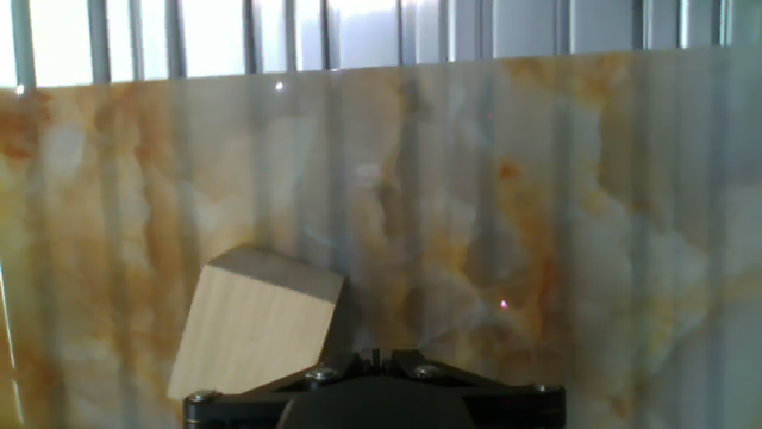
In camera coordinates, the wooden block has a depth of 9.2 inches.
